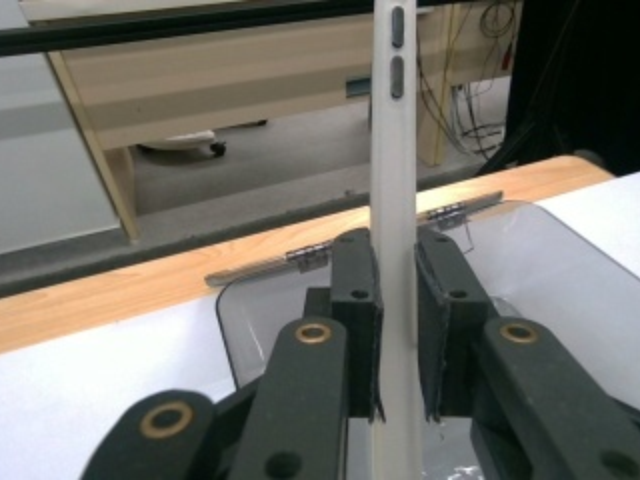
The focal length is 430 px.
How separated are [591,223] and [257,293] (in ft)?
1.196

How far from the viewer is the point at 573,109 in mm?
1312

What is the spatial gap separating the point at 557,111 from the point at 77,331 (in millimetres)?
1404

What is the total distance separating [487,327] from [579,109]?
153.5 cm

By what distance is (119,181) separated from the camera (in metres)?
1.421

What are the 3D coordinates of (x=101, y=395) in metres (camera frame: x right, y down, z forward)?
(-0.155, 0.110, 0.316)

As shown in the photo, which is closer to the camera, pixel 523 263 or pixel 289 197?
pixel 523 263

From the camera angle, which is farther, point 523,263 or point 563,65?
point 563,65

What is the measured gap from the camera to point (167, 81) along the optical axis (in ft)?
4.050

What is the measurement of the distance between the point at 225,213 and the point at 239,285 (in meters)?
1.310

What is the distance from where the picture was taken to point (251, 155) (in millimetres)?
1862

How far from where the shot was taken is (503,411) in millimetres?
65

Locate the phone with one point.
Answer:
(397, 201)

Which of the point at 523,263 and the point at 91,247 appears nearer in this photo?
the point at 523,263

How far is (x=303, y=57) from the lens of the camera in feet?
4.294

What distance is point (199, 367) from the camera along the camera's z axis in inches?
12.91

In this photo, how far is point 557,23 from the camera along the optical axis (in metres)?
1.145

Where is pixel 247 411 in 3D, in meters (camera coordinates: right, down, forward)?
(-0.011, 0.026, 0.067)
